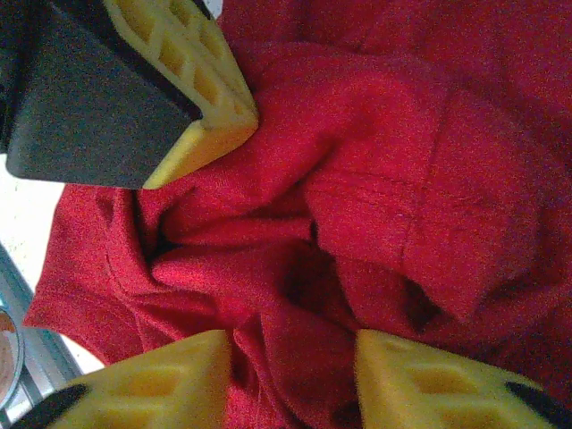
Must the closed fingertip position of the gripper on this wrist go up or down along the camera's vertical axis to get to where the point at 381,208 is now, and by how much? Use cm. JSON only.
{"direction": "up", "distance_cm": 3.7}

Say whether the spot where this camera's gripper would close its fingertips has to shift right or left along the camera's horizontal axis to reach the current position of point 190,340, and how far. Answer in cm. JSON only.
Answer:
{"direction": "left", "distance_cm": 2.4}

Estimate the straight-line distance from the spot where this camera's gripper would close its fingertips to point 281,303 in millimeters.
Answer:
15

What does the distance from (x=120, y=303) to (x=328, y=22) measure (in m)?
0.181

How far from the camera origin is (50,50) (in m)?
0.065

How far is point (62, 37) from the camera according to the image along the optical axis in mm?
63

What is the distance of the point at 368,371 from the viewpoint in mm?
80

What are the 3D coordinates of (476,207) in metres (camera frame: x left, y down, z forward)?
(-0.044, -0.002, 0.081)

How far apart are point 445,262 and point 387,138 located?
0.111ft

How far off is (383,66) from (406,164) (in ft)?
0.083

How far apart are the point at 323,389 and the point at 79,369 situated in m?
0.178

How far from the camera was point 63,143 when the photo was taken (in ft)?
0.279

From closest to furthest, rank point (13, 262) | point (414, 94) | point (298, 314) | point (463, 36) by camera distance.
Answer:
point (414, 94) < point (298, 314) < point (463, 36) < point (13, 262)

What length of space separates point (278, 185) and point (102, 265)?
144 mm

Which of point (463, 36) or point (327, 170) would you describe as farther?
point (463, 36)

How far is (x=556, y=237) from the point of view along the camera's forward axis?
4.09 inches

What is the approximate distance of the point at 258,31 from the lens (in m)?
0.161

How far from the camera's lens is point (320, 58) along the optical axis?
0.348ft

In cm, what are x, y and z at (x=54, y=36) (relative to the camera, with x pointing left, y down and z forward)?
(4.2, -3.3, 6.2)

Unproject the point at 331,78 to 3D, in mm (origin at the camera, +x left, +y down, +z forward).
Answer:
(-12, -38, 94)

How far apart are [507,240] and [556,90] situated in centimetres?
8.1

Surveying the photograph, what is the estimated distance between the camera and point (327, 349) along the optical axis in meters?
0.101

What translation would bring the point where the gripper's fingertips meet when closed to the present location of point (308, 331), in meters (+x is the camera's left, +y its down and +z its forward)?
(-0.005, -0.001, 0.009)

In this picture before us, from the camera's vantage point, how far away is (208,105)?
0.295 feet

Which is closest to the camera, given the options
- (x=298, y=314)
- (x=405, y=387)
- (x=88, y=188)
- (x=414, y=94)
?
(x=405, y=387)

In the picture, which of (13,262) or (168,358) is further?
(13,262)
